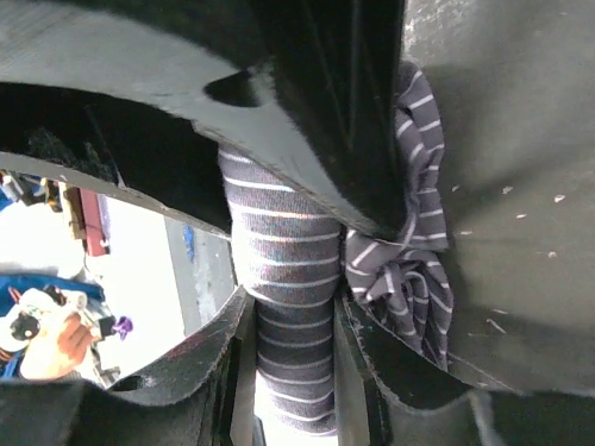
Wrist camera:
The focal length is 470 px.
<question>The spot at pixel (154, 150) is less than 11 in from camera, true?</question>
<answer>Yes</answer>
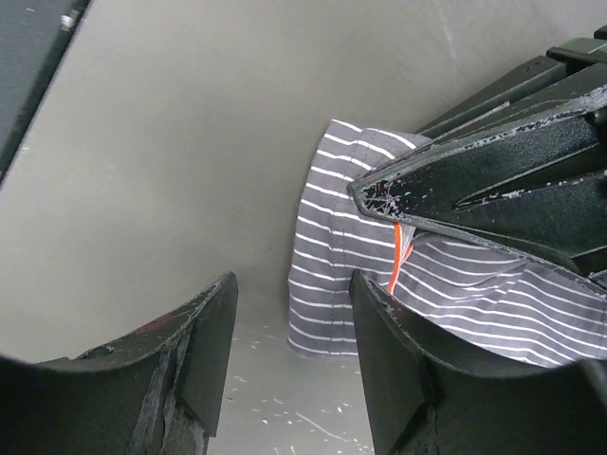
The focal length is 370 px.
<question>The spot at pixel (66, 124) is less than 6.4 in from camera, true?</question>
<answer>Yes</answer>
